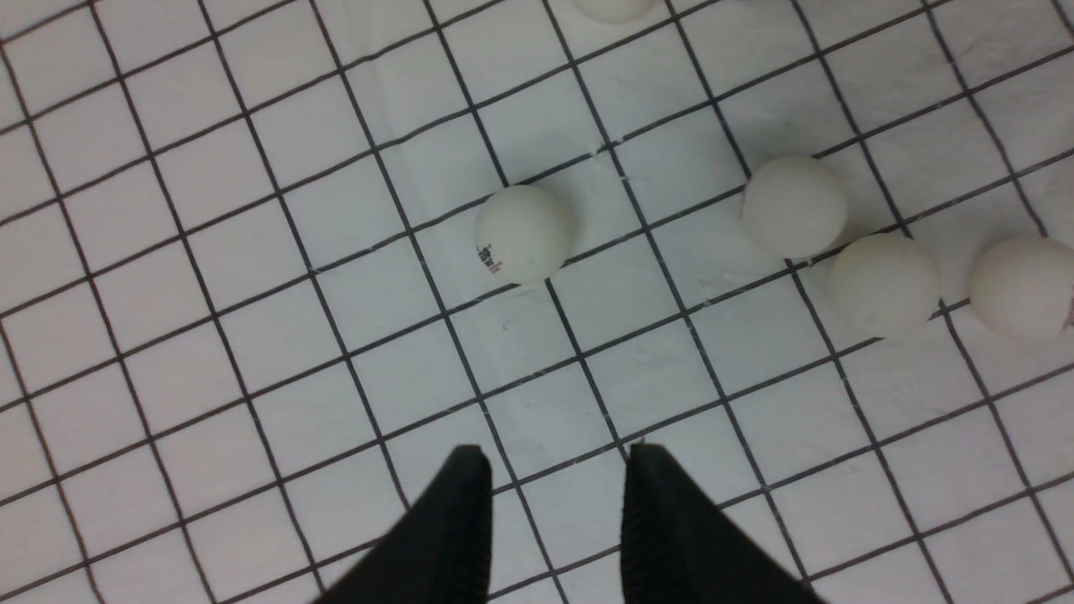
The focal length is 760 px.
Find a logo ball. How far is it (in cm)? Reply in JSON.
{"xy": [522, 234], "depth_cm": 28.8}
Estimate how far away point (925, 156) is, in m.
0.311
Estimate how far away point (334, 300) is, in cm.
32.9
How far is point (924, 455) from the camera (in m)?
0.303
